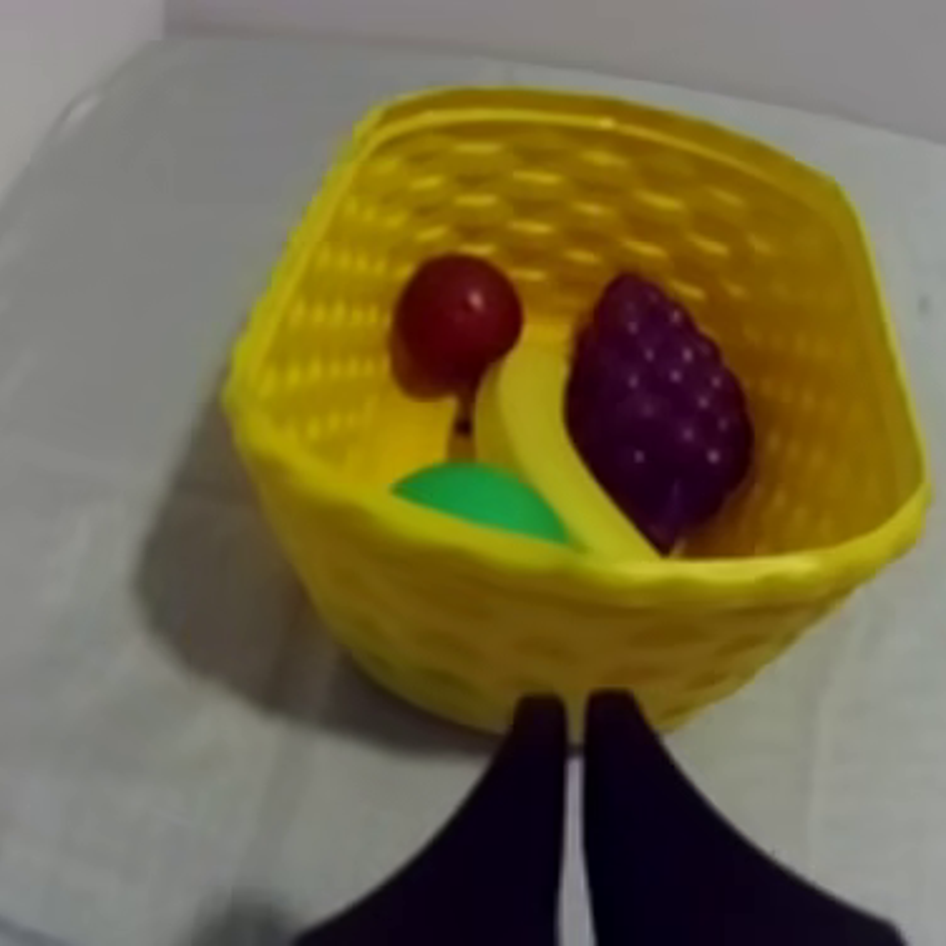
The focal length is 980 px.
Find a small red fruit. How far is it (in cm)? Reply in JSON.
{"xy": [456, 310], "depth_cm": 37.8}
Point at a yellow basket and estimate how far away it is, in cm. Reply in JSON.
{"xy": [574, 184], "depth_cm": 39.7}
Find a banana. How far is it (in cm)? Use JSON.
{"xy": [522, 439], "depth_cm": 33.6}
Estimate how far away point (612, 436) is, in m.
0.339
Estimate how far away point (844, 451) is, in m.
0.298
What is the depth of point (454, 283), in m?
0.380
